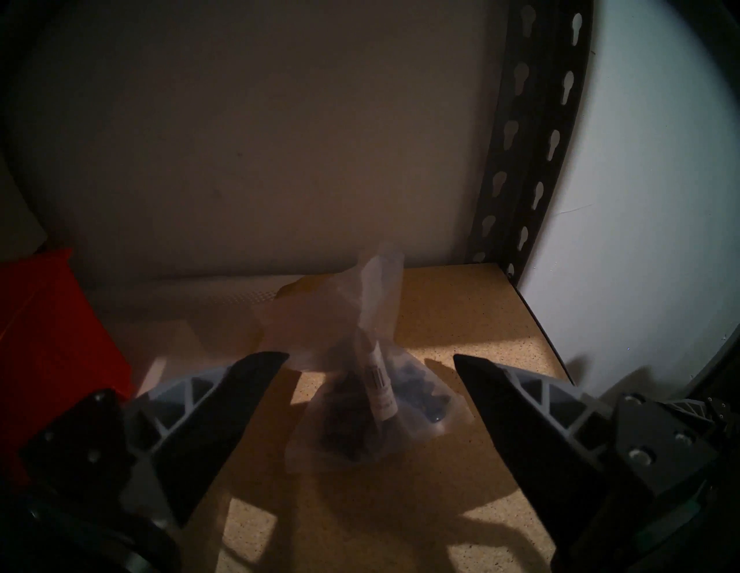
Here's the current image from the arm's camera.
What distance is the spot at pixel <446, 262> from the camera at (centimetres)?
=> 27.6 cm
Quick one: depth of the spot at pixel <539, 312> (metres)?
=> 0.351 m
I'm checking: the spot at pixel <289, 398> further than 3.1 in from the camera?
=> yes
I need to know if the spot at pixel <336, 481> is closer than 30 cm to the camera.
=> yes
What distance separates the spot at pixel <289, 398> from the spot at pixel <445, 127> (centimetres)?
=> 21.2 cm
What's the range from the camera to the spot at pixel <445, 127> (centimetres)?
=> 19.4 cm
